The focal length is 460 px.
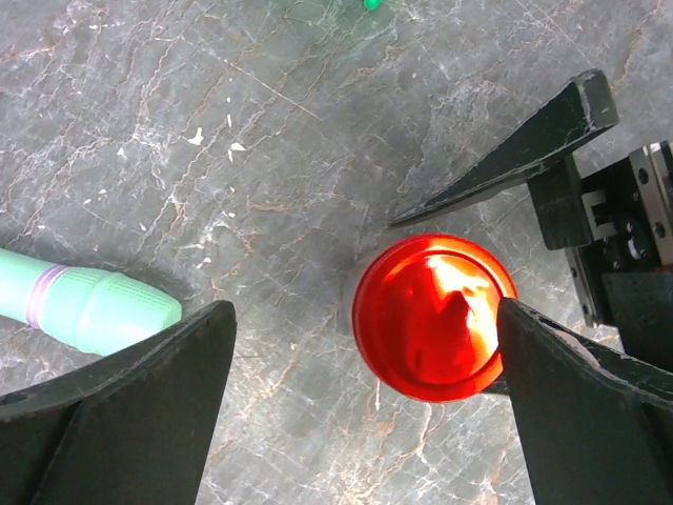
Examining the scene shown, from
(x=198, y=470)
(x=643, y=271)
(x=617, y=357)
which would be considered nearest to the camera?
(x=617, y=357)

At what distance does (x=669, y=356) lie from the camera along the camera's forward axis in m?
0.153

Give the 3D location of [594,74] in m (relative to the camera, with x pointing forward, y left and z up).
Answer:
(0.146, -0.087, 0.060)

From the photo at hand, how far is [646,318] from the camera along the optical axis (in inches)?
6.36

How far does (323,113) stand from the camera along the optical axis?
0.290m

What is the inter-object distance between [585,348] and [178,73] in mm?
278

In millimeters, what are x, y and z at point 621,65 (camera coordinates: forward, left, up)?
(296, -196, 128)

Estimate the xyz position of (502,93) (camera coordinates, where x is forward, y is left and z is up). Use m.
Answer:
(0.293, -0.110, 0.106)

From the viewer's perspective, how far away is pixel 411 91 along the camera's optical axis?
292 millimetres

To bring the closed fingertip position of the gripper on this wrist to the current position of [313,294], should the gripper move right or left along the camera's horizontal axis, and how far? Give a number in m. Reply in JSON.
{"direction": "left", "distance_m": 0.023}

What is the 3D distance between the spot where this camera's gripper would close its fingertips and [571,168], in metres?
0.118

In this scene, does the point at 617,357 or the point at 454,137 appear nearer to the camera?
the point at 617,357

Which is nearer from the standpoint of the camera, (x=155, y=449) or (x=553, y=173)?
(x=155, y=449)

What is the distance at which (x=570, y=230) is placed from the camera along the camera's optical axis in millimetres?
204

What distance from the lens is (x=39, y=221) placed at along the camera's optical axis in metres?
0.283

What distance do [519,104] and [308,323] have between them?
7.84 inches

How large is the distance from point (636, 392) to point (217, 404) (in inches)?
4.19

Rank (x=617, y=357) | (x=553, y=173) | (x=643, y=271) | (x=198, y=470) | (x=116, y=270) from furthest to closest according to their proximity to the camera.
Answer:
(x=116, y=270), (x=553, y=173), (x=643, y=271), (x=198, y=470), (x=617, y=357)

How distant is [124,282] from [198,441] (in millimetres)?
157

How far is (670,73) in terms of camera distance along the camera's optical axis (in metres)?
0.297

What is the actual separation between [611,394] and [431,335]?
0.089 metres

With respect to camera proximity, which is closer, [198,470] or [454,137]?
[198,470]

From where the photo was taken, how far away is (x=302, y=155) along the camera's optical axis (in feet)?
0.947

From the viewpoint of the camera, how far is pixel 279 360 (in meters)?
0.284

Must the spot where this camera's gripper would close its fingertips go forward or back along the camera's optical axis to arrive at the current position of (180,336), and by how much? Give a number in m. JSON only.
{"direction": "back", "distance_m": 0.036}

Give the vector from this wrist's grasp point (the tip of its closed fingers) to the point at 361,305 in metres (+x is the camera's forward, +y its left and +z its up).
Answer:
(0.019, 0.000, -0.001)

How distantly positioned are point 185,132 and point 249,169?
1.78 inches
